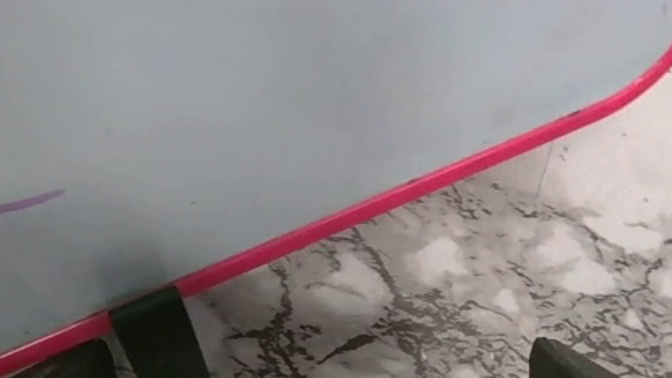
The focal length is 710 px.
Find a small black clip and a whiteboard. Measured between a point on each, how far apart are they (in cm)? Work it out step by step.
Small black clip: pixel (161, 347), depth ≈ 13.3 cm
Whiteboard: pixel (145, 64), depth ≈ 9.6 cm
Offset across the image ≈ 4.4 cm
Depth offset = 13.3 - 9.6 = 3.7 cm
Distance = √(offset across the image² + depth offset²) = √(4.4² + 3.7²) = 5.7 cm
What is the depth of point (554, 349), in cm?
13.6
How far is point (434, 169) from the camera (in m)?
0.15
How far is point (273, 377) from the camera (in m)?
0.17
